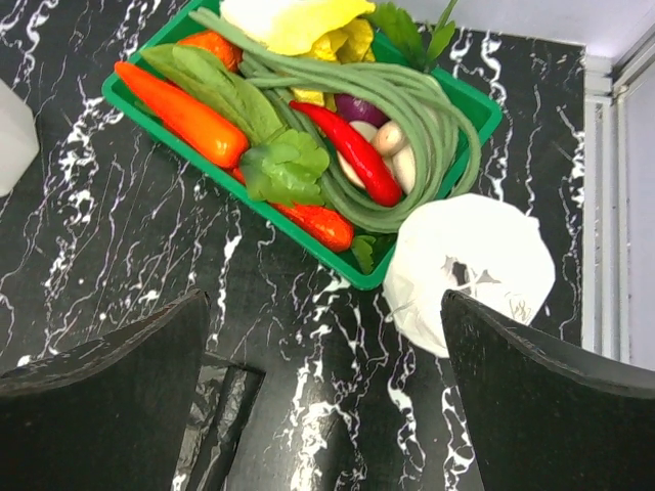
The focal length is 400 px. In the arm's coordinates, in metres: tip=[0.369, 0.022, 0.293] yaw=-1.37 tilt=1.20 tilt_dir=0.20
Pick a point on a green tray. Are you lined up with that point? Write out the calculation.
Green tray: pixel (481, 109)
Where the gripper would land if lowered vertically: (336, 356)
Error right in the picture ≈ 0.159 m
Error up in the picture ≈ 0.246 m
Picture right, in the arm's axes = (cos(yaw), sin(yaw)) = (cos(-1.37), sin(-1.37)) = (0.199, -0.980)
Picture up, in the arm's axes = (-sin(yaw), cos(yaw)) = (0.980, 0.199)
Move = error right × picture right + error up × picture up = 0.159 × (0.199, -0.980) + 0.246 × (0.980, 0.199) = (0.273, -0.107) m
New position = tip + move = (0.369, 0.022) + (0.273, -0.107) = (0.642, -0.085) m
Distance to move = √(0.273² + (-0.107)²) = 0.293 m
Lined up (within 0.02 m)? 0.293 ≥ 0.02, so no
